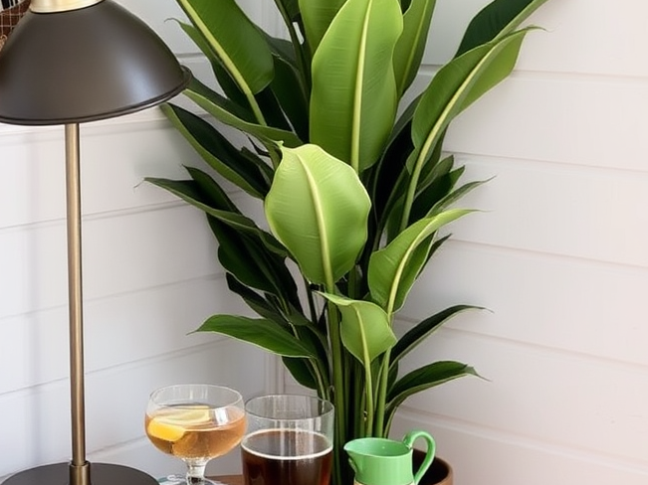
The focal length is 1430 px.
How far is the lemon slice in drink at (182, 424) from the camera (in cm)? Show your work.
Opposite edges: (146, 431), (211, 418)
Real span ≈ 8.7 cm
Span in pixels = √((211 - 146)² + (431 - 418)²) = 66 px
Distance from the camera = focal length × real span / span in pixels = 1430 × 8.7 / 66 = 188.5 cm
